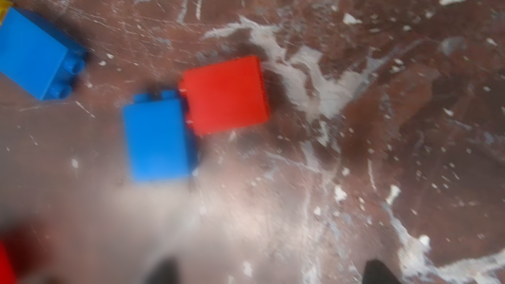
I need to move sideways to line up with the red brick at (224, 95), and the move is 20 mm left.
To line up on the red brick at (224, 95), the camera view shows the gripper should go up.
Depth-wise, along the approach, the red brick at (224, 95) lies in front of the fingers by 74 mm.
